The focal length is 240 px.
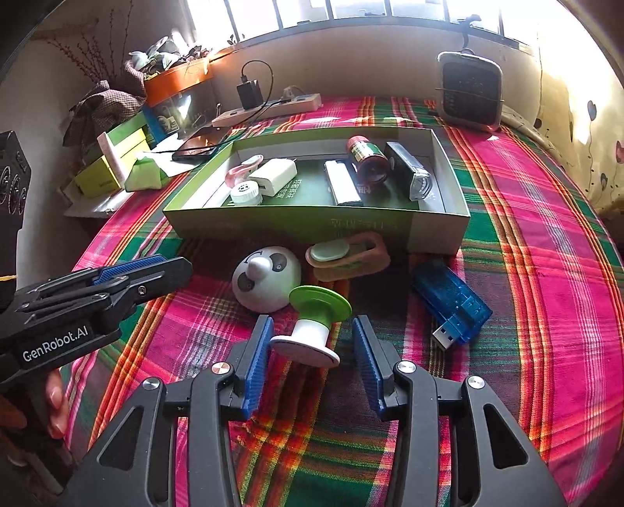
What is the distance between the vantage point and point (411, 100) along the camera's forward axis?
41.2 cm

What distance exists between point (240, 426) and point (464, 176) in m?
0.281

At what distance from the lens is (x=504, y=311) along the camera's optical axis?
11.0 centimetres

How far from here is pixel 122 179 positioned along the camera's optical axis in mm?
386

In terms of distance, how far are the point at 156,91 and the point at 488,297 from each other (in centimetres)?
75.4

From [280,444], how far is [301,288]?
0.081 metres

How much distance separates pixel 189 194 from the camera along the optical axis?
0.698ft

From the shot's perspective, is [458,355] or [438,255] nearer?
[458,355]

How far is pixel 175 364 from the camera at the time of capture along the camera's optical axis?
0.422 feet

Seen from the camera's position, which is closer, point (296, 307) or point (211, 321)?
point (296, 307)

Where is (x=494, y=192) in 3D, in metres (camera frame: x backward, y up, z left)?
(-0.179, 0.069, -0.182)

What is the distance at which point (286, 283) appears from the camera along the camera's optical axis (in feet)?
0.463

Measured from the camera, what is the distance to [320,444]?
9.0 centimetres

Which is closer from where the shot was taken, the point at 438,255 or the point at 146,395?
the point at 146,395

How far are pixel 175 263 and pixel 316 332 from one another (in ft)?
0.283

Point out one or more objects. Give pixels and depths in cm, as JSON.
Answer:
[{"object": "green cardboard box", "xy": [296, 224], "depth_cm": 15.8}, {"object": "panda-faced white dome", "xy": [267, 279], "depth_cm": 13.9}, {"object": "green-and-white spool", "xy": [312, 328], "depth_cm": 10.7}, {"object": "tan clip", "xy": [348, 259], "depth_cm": 13.5}]

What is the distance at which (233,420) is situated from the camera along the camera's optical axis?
6.4 cm

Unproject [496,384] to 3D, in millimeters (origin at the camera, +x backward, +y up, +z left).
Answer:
(-85, -65, -99)
